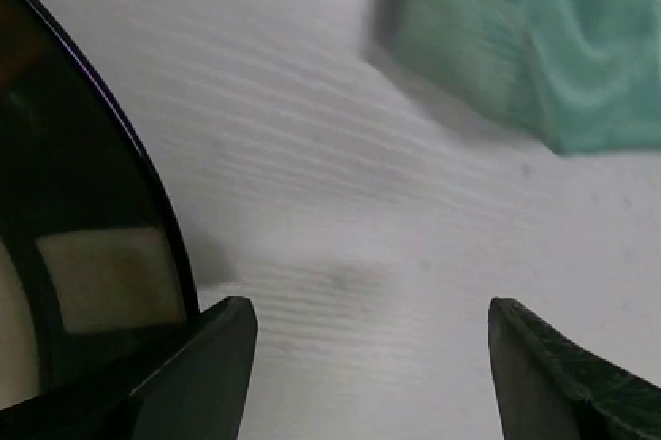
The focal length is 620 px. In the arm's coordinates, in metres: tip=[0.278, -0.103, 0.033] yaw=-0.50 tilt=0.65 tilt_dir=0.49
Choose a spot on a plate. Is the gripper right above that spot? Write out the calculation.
Plate: at (35, 265)
Spot straight below the gripper: (339, 277)
Offset right in the picture ~ -0.069 m
Offset up in the picture ~ 0.018 m
Picture right, in the arm's axes = (cos(yaw), sin(yaw)) = (cos(-0.50), sin(-0.50)) = (0.878, -0.479)
Picture up, in the arm's axes = (-sin(yaw), cos(yaw)) = (0.479, 0.878)
Move = offset right * picture right + offset up * picture up = -0.069 * (0.878, -0.479) + 0.018 * (0.479, 0.878) = (-0.052, 0.049) m
Target = tip + move = (0.278, -0.103) + (-0.052, 0.049) = (0.226, -0.054) m
Length of the move = sqrt((-0.052)**2 + 0.049**2) = 0.071 m
Lined up (within 0.02 m)? 0.071 >= 0.02, so no
